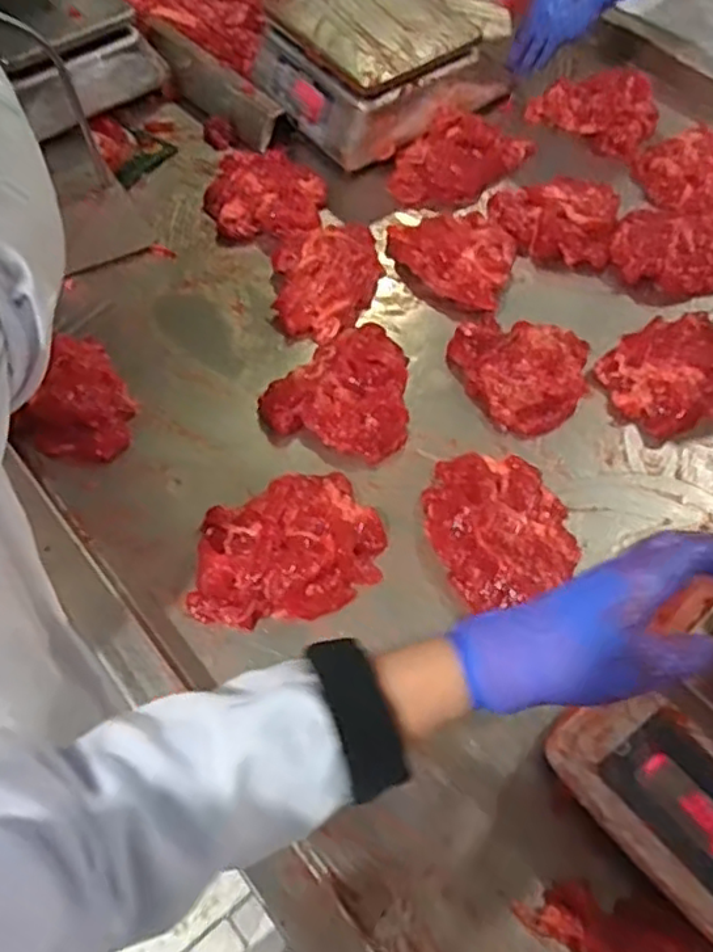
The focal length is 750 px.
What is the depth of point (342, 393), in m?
0.718
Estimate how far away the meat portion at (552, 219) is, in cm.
88.8
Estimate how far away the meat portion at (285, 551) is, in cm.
64.8
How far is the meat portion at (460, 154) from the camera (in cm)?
94.7
